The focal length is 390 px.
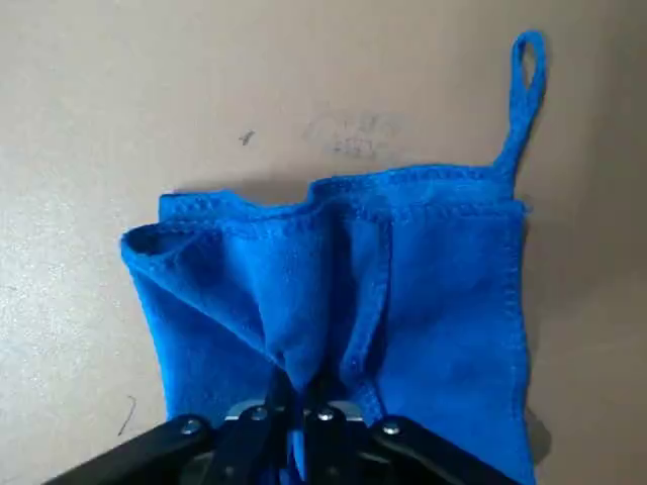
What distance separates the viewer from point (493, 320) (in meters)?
0.15

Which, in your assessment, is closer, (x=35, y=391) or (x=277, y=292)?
(x=277, y=292)

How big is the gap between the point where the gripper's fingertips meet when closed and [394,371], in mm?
36

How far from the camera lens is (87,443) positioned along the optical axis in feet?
0.54

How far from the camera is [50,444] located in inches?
6.47

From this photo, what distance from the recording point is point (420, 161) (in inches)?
5.66

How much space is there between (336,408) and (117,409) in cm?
10.5

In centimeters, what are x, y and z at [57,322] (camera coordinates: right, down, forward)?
(-10.6, 3.1, 15.4)

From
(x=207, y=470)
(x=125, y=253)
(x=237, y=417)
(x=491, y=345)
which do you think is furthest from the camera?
(x=491, y=345)

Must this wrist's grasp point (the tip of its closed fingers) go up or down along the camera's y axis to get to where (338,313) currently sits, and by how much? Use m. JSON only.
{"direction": "up", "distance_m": 0.029}

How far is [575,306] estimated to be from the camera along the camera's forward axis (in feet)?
0.52

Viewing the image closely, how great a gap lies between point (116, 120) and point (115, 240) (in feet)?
0.14

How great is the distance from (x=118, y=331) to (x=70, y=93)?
0.296 ft

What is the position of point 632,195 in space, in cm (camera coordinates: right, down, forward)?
(11.7, -1.9, 14.8)

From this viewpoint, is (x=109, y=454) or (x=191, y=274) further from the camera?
(x=191, y=274)

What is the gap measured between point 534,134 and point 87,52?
6.35 inches

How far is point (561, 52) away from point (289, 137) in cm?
10.1

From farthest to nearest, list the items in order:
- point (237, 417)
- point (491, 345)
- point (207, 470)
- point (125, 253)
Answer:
point (491, 345) > point (125, 253) > point (237, 417) > point (207, 470)

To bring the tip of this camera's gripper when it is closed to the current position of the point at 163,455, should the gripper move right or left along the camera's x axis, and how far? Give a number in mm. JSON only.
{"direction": "left", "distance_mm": 30}

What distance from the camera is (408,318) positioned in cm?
14.8

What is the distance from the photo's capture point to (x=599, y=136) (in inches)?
5.65

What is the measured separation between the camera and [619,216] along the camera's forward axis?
5.90 inches

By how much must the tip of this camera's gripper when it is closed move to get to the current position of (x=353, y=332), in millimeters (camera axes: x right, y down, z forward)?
(19, -22, -10)

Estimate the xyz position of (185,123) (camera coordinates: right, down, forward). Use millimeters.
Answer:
(-50, -43, 139)

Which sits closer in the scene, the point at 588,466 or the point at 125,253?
the point at 125,253

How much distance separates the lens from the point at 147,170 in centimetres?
14.2

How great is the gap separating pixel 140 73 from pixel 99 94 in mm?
16
